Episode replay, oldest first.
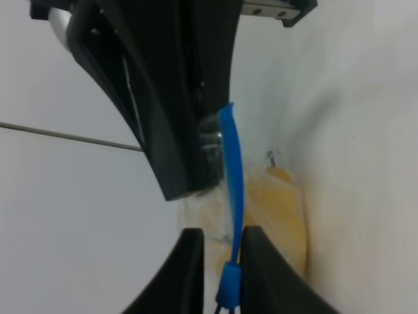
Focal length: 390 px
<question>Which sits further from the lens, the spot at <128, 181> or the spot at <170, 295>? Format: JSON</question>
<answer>{"estimate": "spot at <128, 181>"}</answer>
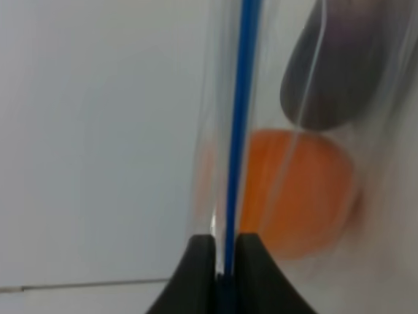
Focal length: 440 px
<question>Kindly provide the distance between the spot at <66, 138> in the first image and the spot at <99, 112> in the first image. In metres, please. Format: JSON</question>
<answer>{"estimate_m": 0.053}</answer>
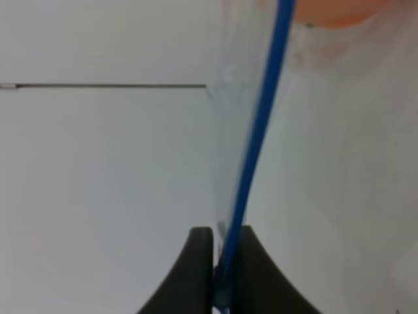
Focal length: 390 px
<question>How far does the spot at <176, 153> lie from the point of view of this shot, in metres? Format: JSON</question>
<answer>{"estimate_m": 0.435}</answer>
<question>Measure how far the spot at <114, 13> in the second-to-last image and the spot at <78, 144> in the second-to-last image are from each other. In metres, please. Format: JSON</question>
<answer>{"estimate_m": 0.124}</answer>
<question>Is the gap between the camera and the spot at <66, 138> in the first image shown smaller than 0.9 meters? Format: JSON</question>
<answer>{"estimate": true}</answer>
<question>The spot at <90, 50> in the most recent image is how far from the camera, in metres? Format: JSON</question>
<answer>{"estimate_m": 0.367}</answer>
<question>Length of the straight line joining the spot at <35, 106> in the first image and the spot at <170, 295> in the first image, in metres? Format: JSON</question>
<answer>{"estimate_m": 0.461}</answer>
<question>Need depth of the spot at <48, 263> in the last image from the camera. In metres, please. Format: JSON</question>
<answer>{"estimate_m": 0.453}</answer>
